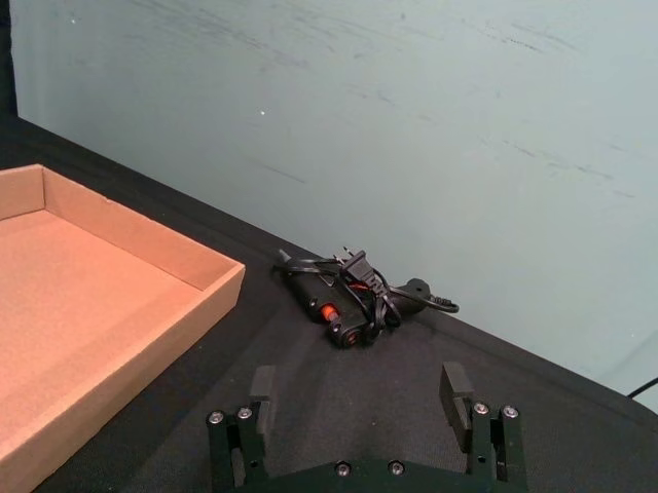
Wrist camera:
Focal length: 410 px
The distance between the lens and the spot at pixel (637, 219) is 59.0 cm.
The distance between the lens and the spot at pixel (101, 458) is 19.6 cm.
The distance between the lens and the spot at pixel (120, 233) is 33.2 cm.
